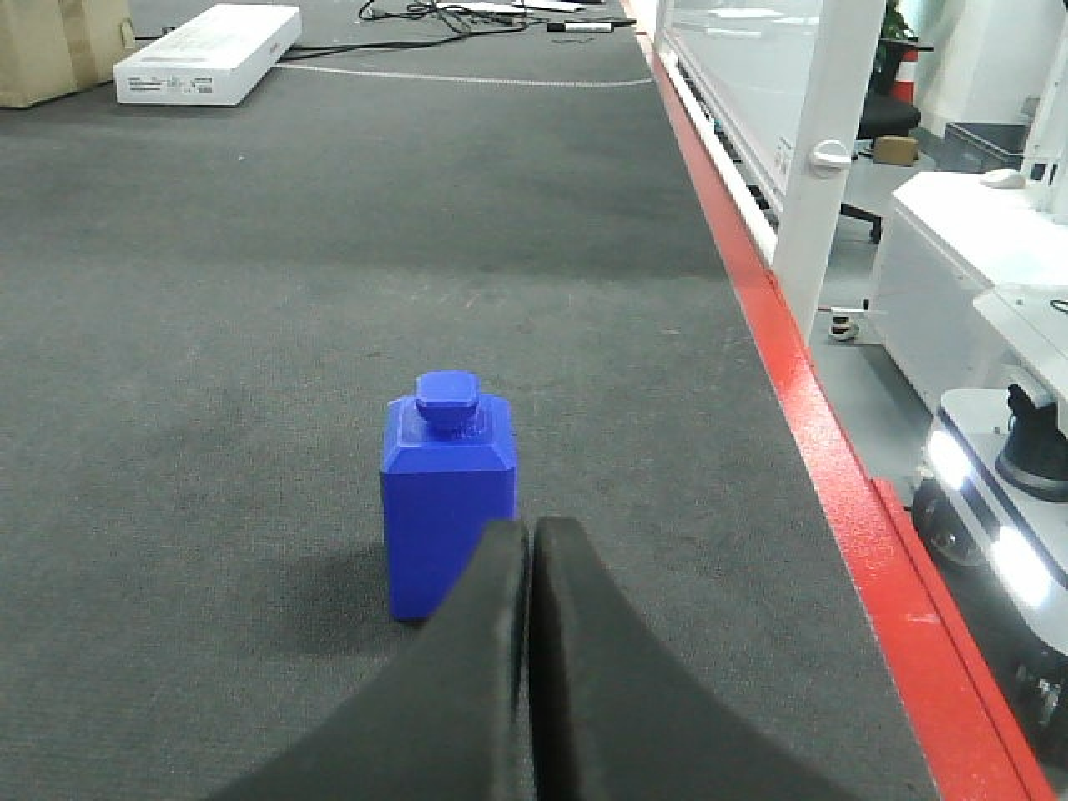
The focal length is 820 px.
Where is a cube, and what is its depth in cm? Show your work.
Position in the image: (448, 503)
Edges: (382, 495), (516, 495)
Apparent size = 516 − 382 = 134 px
True size ≈ 4.5 cm
Depth = focal length × true size ÷ apparent size = 820 × 4.5 ÷ 134 = 27.5 cm
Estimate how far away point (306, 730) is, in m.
0.273
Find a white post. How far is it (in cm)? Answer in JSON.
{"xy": [826, 159], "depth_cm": 56.3}
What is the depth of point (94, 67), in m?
1.078
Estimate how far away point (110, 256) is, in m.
0.603
